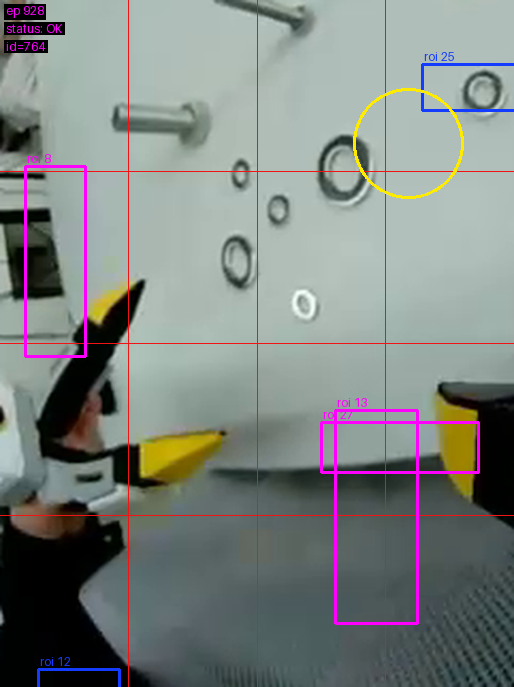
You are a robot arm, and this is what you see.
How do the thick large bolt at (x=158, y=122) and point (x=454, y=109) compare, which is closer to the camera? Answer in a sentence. The thick large bolt at (x=158, y=122) and point (x=454, y=109) differ in depth, and the closer of them is point (x=454, y=109).
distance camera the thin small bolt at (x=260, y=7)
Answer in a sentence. The z-distance from the camera to the thin small bolt at (x=260, y=7) is 178 mm.
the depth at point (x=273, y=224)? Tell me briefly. The range from the camera to point (x=273, y=224) is 260 mm.
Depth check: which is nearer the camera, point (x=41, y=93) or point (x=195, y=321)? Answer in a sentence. In the comparison between point (x=41, y=93) and point (x=195, y=321), the closer to the camera is point (x=195, y=321).
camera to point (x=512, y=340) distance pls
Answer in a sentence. Seen from the camera, point (x=512, y=340) lies at a depth of 167 mm.
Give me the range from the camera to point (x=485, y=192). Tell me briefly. Point (x=485, y=192) sits 159 mm from the camera.
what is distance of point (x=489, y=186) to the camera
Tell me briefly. Along the camera's viewing axis, point (x=489, y=186) is 157 mm out.
